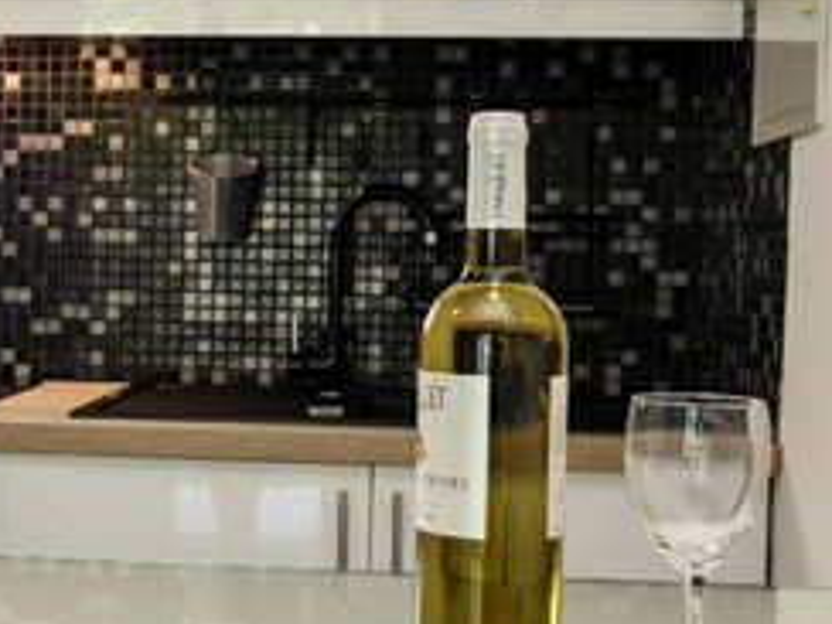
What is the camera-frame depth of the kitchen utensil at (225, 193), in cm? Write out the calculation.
Edges: (225, 152), (225, 245)
True size parallel to the image plane: about 17.8 cm
Apparent size = 245 - 152 = 93 px
Focal length: about 1560 px
Depth = focal length * true size / apparent size = 1560 * 17.8 / 93 = 298.6 cm
